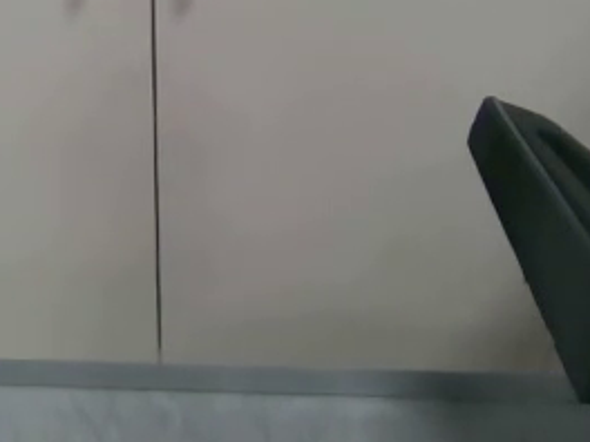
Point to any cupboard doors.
(155, 16)
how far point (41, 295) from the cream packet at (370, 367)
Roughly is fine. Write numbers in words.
not in frame
